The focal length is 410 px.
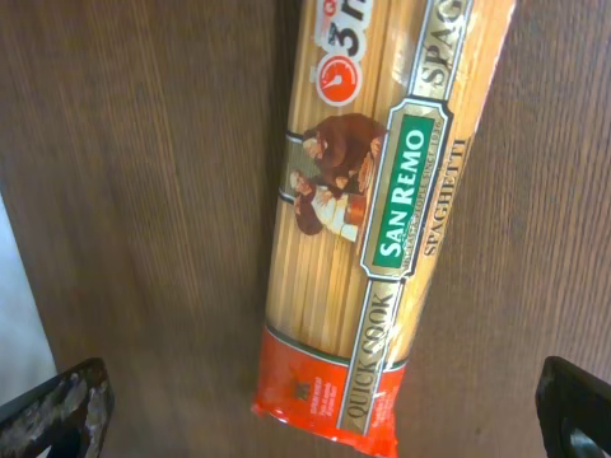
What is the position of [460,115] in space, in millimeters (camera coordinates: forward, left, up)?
(165, -63, 47)

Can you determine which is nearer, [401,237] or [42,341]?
[401,237]

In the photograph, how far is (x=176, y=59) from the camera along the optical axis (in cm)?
22.2

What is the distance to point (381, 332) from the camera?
200mm

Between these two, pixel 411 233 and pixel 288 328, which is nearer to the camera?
pixel 411 233

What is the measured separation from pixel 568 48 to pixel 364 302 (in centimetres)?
14.0

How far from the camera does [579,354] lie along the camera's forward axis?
0.205 metres

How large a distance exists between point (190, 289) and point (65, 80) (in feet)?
0.473

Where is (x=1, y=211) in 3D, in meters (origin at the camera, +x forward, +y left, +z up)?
(0.296, 0.210, 0.012)

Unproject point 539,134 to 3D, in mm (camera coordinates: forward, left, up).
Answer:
(179, -105, 42)

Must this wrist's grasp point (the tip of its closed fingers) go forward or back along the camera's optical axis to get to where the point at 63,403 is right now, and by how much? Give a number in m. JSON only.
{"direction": "back", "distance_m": 0.021}

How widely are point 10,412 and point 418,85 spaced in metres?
0.154

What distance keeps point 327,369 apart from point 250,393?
0.094m

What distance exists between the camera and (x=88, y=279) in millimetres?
296

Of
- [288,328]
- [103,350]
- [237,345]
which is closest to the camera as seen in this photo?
[288,328]

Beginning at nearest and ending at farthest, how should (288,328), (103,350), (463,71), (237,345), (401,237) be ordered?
(463,71) → (401,237) → (288,328) → (237,345) → (103,350)

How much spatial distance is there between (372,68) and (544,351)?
0.557 ft

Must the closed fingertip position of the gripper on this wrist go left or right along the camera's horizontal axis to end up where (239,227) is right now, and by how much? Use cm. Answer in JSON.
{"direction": "left", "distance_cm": 4.3}

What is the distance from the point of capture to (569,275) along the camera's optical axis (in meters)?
0.194

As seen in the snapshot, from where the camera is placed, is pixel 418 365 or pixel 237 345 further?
pixel 237 345

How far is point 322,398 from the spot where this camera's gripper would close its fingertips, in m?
0.141

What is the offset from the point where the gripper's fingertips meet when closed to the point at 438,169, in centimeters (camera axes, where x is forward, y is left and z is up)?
(7.7, -5.1, 6.0)

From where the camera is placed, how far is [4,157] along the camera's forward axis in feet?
0.925

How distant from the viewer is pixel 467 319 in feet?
0.715

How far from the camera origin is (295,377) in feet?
0.737

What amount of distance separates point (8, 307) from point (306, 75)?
0.275 metres

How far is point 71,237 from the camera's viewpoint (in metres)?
0.287
